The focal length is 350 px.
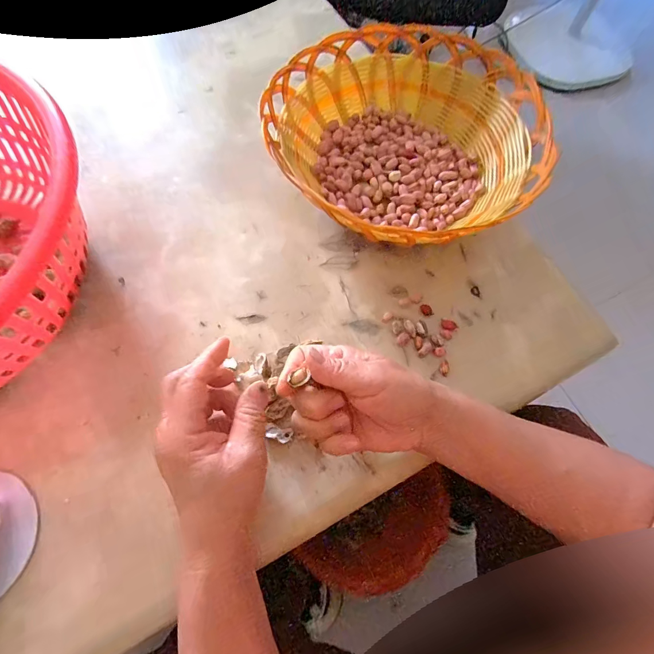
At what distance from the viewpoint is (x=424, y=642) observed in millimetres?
564

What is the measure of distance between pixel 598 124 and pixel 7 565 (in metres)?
1.838

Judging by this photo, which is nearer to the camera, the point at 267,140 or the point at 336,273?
the point at 267,140

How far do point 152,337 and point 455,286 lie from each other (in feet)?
0.976

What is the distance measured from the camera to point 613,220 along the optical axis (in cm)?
133.4

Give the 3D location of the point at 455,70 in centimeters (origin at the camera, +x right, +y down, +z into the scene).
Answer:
(13.6, -27.2, 37.2)

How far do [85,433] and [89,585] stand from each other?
110 millimetres

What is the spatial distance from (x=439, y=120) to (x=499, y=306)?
0.727ft

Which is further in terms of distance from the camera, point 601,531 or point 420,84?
point 420,84

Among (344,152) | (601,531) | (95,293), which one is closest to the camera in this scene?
(601,531)

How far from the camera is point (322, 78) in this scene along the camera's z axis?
1.184ft

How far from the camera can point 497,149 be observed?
14.05 inches

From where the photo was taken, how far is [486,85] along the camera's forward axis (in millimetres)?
363

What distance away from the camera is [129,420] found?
29.6 centimetres

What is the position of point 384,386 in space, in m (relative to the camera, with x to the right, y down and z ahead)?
(0.038, 0.040, 0.234)

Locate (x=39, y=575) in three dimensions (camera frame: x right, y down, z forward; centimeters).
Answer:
(-20.8, 18.0, 25.4)

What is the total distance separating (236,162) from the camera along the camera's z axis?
0.392 m

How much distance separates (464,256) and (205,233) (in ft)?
0.888

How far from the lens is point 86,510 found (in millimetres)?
271

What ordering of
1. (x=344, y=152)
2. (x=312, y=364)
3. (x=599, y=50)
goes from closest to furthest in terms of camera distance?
(x=312, y=364) → (x=344, y=152) → (x=599, y=50)

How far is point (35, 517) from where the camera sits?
0.881 feet

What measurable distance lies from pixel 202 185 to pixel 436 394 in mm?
326

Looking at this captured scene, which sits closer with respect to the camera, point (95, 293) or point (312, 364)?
point (312, 364)
